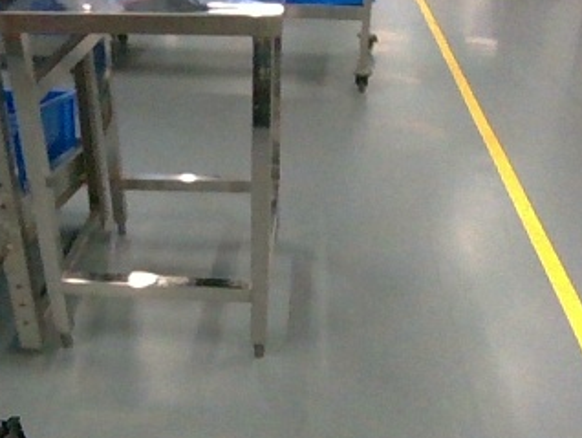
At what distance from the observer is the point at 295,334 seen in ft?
5.845

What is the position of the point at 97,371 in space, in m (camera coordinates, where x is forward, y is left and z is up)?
(1.619, 0.439, -0.346)

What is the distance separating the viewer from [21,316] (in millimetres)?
1602

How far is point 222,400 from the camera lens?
154.9cm

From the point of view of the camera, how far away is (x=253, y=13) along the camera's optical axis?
134.1 cm

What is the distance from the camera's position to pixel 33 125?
143.7cm

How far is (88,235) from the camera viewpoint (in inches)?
81.44

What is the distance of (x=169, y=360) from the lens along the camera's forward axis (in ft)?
5.482

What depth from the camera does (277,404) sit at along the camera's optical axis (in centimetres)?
154.4

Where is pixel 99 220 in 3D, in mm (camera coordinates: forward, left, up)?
(2187, 578, -8)

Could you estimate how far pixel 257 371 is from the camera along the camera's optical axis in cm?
164.7
